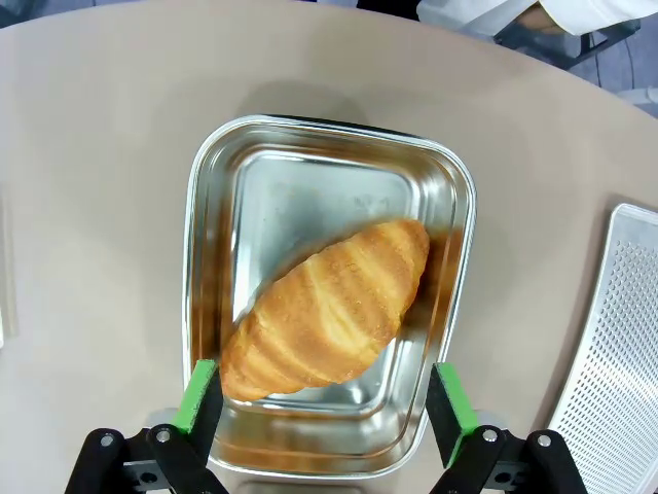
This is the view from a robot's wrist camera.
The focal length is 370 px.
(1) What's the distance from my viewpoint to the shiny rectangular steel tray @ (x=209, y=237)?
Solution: 177 mm
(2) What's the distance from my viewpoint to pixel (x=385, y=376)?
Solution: 230 mm
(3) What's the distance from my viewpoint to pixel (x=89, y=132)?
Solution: 185 mm
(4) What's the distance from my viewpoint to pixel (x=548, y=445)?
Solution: 76 mm
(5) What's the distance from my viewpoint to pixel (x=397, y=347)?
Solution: 223 mm
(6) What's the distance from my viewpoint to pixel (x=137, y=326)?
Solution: 218 mm
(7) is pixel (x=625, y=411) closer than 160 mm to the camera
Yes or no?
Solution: No
